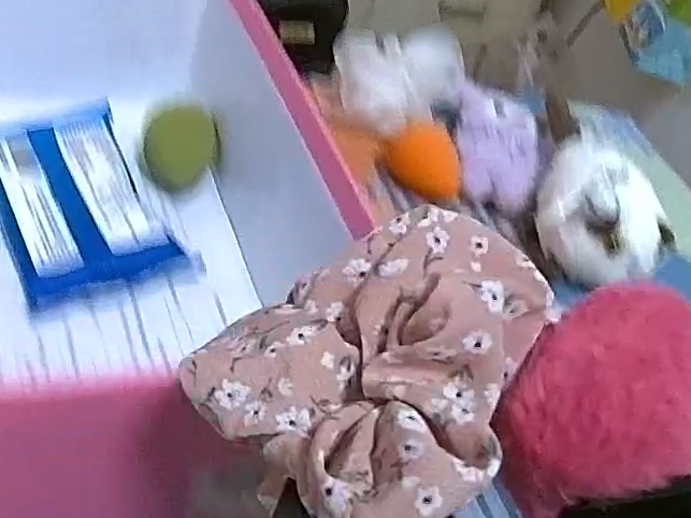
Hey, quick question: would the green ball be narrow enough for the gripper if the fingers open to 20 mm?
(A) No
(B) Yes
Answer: (A) No
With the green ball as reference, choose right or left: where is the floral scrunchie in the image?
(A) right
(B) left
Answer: (A) right
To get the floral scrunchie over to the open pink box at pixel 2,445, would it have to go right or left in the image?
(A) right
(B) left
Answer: (B) left
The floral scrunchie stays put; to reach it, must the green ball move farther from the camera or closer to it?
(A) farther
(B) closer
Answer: (B) closer
